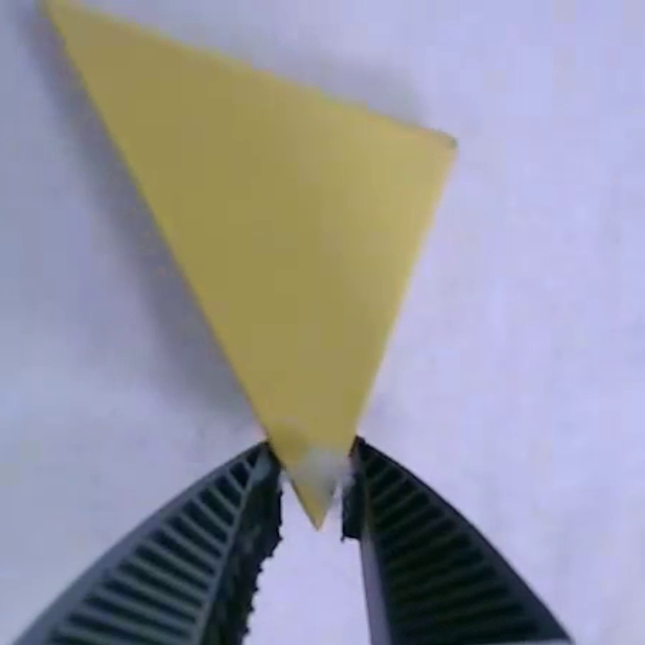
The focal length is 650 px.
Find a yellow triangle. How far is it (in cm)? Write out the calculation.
Position in the image: (289, 195)
Edge pixels: (180, 265), (435, 132)
Span in pixels = √((435 − 180)² + (265 − 132)²) = 288 px
Real span ≈ 4.8 cm
Distance = focal length × real span ÷ span in pixels = 650 × 4.8 ÷ 288 = 10.8 cm
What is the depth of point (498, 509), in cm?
14.1
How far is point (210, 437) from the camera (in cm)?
13.2
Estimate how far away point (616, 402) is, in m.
0.14
